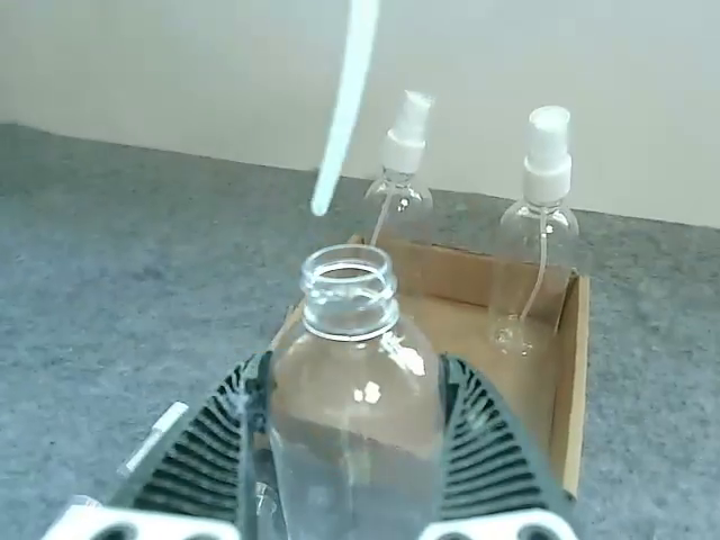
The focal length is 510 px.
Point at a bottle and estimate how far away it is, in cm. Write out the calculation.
Pixel: (538, 231)
Edges: (499, 227), (577, 235)
Apparent size = √((577 − 499)² + (235 − 227)²) = 78 px
Physical size ≈ 4.0 cm
Distance from the camera = focal length × physical size ÷ apparent size = 510 × 4.0 ÷ 78 = 26.2 cm
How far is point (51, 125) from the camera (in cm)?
61.2
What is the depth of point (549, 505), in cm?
7.8
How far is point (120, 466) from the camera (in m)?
0.255
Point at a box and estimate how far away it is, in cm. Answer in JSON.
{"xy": [543, 388], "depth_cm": 28.6}
